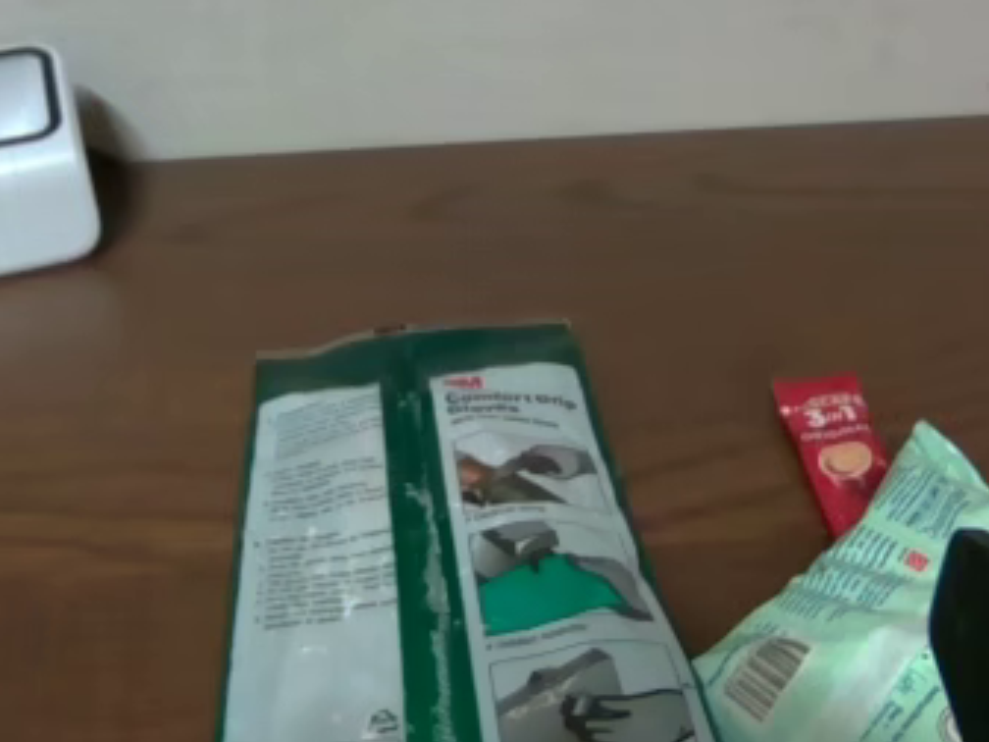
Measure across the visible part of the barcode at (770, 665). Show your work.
Actual span ~ 2.3 cm
Opposite edges: (743, 708), (787, 639)
Span in pixels = sqrt((787 - 743)**2 + (708 - 639)**2) = 82 px
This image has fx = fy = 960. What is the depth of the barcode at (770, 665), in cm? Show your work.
Depth = focal length * actual span / span in pixels = 960 * 2.3 / 82 = 26.9 cm
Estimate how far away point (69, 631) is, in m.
0.300
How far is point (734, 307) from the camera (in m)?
0.439
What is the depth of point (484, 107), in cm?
60.6
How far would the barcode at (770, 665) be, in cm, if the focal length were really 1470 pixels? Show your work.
Depth = focal length * actual span / span in pixels = 1470 * 2.3 / 82 = 41.2 cm
